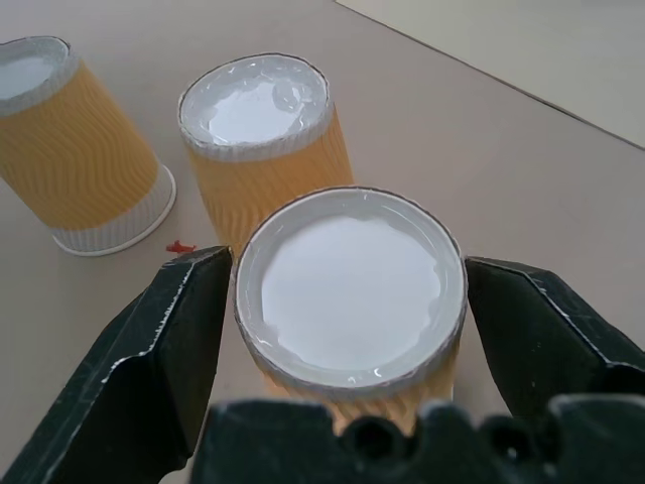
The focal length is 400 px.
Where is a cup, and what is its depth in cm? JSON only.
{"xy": [350, 277], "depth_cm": 9.4}
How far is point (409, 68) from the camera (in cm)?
29.2
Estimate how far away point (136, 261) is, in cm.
20.9
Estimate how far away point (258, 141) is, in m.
0.125
